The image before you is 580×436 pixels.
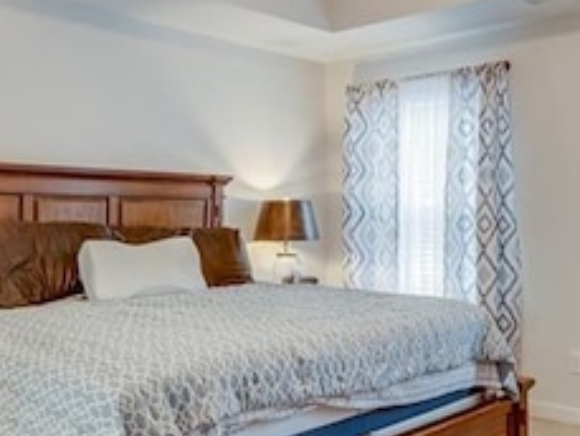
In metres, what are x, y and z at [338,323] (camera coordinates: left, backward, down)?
(-0.18, -2.75, 0.38)

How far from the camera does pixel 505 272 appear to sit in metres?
4.47

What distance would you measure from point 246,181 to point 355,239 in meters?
0.87

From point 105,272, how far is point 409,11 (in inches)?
89.3

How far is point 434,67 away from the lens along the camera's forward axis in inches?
197

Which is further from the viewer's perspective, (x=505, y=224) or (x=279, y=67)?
(x=279, y=67)

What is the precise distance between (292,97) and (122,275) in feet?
7.73

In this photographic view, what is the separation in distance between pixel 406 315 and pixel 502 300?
1.73 m

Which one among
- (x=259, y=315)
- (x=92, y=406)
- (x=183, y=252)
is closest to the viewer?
(x=92, y=406)

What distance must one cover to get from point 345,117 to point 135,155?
1637mm

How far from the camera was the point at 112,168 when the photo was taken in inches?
176

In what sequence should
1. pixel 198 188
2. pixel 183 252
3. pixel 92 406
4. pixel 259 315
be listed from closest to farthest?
pixel 92 406 < pixel 259 315 < pixel 183 252 < pixel 198 188

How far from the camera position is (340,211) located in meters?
5.59

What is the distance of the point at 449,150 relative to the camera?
480 cm

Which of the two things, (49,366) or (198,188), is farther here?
(198,188)

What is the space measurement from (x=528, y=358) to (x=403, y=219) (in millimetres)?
1240

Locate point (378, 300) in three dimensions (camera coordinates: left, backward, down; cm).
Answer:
(-41, -341, 37)

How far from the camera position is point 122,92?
4.54 meters

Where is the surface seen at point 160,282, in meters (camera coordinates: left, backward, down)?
(0.61, -3.67, 0.31)

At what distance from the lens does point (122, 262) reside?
3610 mm

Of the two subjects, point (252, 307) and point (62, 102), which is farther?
point (62, 102)

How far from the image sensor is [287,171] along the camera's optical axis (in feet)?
17.9

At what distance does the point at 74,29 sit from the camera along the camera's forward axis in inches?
170
